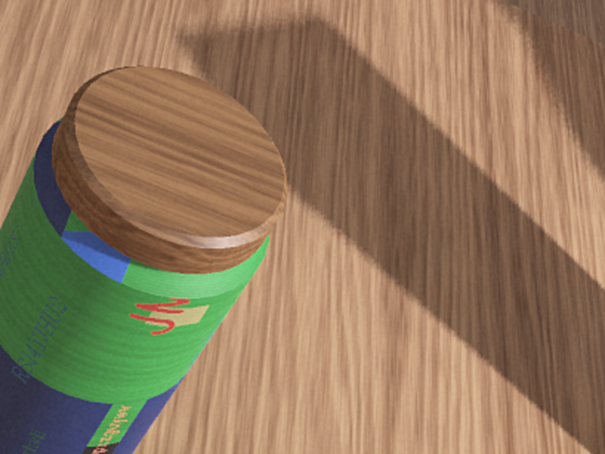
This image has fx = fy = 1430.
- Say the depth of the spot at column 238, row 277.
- 382 millimetres
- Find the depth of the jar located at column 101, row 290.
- 368 millimetres
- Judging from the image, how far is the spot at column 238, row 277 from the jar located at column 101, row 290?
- 37 millimetres
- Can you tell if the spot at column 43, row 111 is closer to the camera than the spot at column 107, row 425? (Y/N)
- N
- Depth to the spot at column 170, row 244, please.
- 357 millimetres
